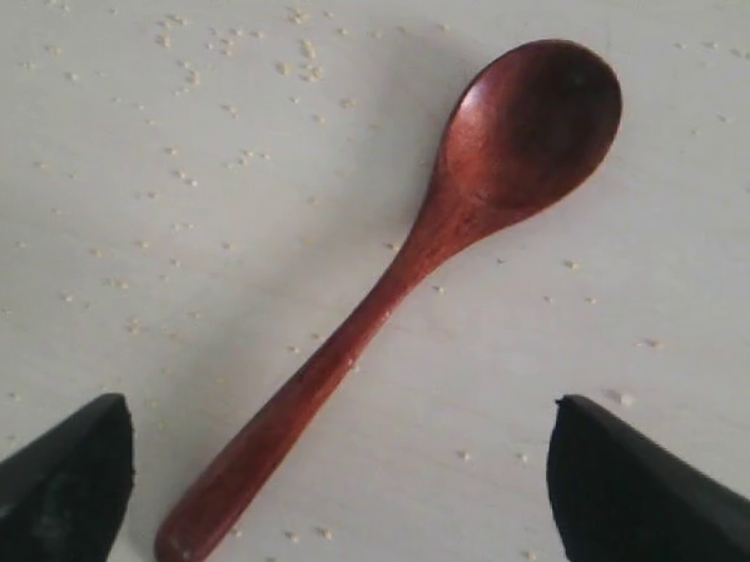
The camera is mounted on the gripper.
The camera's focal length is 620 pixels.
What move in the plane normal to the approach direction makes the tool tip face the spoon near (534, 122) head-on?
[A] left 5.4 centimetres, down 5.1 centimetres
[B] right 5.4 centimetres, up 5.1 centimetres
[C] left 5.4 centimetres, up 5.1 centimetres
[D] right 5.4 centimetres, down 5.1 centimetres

B

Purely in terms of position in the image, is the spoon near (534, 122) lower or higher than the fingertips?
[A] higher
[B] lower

A

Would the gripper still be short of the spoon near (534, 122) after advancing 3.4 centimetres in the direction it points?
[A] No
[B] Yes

B

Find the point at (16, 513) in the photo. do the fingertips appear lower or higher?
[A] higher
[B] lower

A

